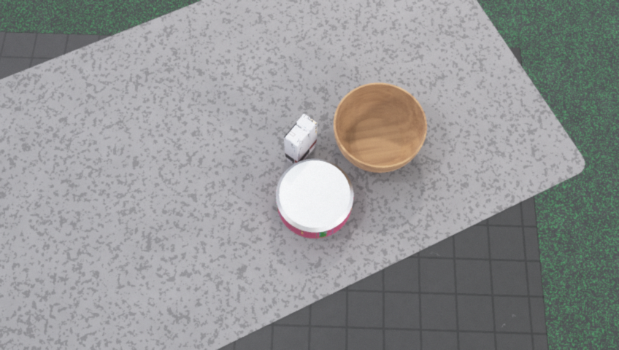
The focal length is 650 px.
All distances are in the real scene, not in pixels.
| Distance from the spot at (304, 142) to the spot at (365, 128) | 0.10 m |
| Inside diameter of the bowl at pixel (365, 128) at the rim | 0.10 m |
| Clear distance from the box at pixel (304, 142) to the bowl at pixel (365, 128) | 0.02 m |
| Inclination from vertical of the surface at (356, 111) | 33 deg |
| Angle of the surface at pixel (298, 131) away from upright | 90 deg |
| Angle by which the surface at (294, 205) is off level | 0 deg |
